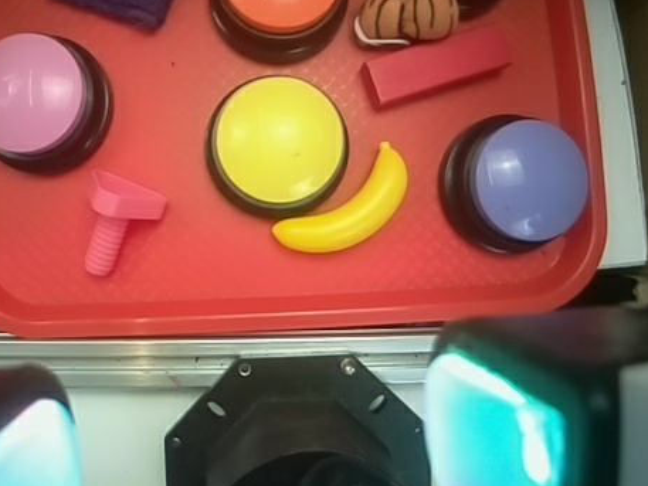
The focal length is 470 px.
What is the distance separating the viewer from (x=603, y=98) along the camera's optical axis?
0.33 metres

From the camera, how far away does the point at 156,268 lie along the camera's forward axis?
0.28 metres

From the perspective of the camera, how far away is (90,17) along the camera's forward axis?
0.868 ft

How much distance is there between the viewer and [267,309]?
0.912 feet

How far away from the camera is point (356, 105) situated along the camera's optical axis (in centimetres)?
29.3

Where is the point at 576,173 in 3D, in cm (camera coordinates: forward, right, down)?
(29.1, 15.0, -4.1)

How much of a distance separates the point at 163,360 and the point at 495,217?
0.21 metres

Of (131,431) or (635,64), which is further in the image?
(635,64)

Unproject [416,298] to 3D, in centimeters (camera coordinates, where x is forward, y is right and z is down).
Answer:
(29.6, 5.6, 3.4)

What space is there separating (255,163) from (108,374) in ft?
0.50

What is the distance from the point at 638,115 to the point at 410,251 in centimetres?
20.1

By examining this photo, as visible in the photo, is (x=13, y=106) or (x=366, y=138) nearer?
(x=13, y=106)

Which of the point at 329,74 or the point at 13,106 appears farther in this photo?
the point at 329,74

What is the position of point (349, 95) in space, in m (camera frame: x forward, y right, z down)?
(0.292, 0.017, -0.091)

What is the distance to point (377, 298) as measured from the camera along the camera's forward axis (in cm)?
29.3

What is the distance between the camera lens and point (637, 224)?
0.34 metres

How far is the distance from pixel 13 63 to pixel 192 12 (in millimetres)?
110

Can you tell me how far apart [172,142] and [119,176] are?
0.04 m

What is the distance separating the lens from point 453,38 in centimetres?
28.9

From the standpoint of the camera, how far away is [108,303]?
27.0 cm

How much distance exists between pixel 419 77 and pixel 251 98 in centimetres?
10.4
